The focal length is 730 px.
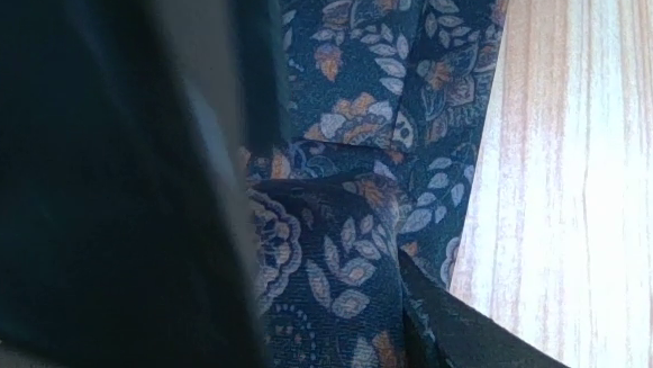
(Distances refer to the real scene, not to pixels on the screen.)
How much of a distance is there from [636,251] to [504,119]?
0.039 m

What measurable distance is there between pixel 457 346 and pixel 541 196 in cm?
7.6

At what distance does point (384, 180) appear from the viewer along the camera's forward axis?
143 mm

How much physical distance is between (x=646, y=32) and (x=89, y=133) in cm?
14.9

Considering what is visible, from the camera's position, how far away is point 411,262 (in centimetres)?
13.2

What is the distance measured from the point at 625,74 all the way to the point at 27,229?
144mm

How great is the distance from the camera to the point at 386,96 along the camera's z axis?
0.154 metres

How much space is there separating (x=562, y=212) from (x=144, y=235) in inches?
4.73

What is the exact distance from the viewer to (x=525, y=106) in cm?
16.4

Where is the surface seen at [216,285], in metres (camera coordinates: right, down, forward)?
(-0.010, 0.009, 0.064)

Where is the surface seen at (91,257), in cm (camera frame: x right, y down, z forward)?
(-2.0, 0.6, 6.0)

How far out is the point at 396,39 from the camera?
15.5 centimetres

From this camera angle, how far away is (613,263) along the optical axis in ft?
0.522

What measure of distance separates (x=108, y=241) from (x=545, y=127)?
12.4 centimetres

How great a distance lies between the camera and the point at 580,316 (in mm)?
157

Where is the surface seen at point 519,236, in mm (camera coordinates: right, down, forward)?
(41, 11, 159)

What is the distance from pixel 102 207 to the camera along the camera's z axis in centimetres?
5.7

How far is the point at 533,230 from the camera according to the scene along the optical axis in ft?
0.523
